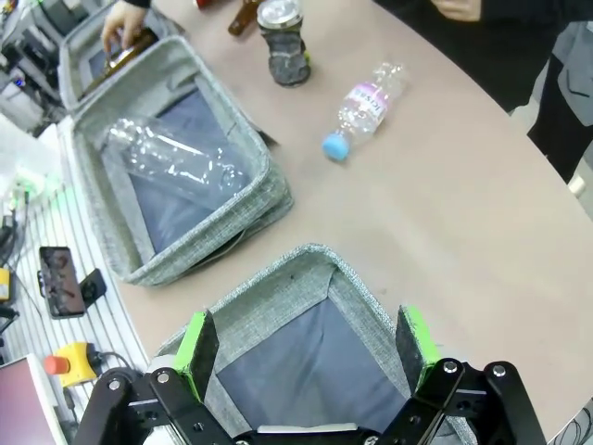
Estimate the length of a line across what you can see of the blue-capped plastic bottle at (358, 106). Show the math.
Actual span: about 5.4 cm
Edges: (345, 97), (381, 122)
Apparent span = sqrt((381 - 345)^2 + (122 - 97)^2) = 44 px
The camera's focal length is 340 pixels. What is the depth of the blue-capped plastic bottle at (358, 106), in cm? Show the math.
Depth = focal length * actual span / apparent span = 340 * 5.4 / 44 = 41.7 cm
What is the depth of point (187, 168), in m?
0.42
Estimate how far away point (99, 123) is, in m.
0.44
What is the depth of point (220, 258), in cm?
40.5
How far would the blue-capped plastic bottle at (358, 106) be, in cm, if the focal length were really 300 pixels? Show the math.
Depth = focal length * actual span / apparent span = 300 * 5.4 / 44 = 36.8 cm
